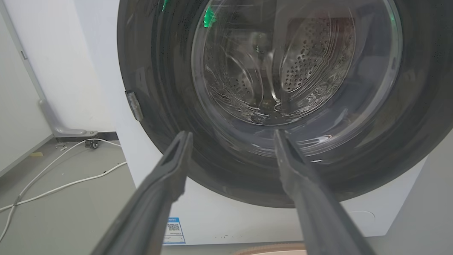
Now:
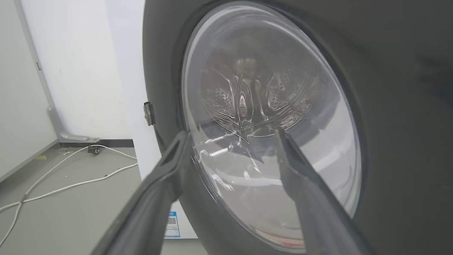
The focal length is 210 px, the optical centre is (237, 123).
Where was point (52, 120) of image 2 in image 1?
[45, 114]
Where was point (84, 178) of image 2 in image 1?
[81, 175]
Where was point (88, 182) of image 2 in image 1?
[86, 180]
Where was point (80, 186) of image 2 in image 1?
[77, 185]
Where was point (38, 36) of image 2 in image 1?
[20, 21]
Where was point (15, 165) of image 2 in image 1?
[7, 164]
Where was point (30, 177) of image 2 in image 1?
[26, 176]
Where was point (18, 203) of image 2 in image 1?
[11, 205]
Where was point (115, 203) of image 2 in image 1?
[114, 203]
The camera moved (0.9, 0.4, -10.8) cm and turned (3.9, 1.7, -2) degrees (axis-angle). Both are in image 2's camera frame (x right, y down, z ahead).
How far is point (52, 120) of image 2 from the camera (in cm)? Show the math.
Match in image 1: (45, 114)
Lens distortion: too large to triangulate
Depth by eye ≈ 107.3 cm
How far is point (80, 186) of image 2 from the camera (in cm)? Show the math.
Match in image 1: (77, 185)
Lens distortion: small
Corrected for the turn = (77, 185) rotated by (-3.9, -1.7, 2) degrees = (61, 197)
Disparity in x = 61 - 80 = -19 px
Pixels from centre = 61 - 237 = -176 px
Depth = (focal length × move right - pixels from centre × move ahead) / disparity = (210 × 0.9 - (-176) × (-10.8)) / (-19) = (189 - 1900.8) / (-19) = -1711.8 / (-19) = 90.1 cm
